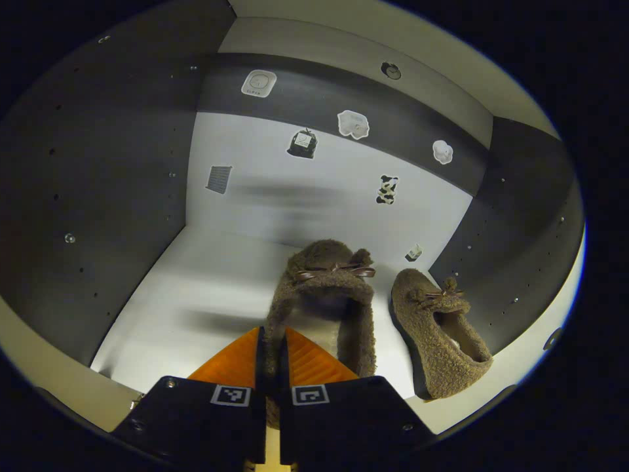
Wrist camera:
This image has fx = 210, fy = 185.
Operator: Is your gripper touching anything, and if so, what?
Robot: Apparently the fuzzy brown shoe in front of it
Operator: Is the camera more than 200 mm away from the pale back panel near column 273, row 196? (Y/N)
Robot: Y
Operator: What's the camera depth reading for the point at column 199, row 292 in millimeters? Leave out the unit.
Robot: 198
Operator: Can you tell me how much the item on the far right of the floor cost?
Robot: No, I can't tell its price from the photo
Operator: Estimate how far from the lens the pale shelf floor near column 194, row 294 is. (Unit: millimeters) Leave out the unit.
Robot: 192
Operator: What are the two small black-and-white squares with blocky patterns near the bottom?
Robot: Fiducial markers on the gripper
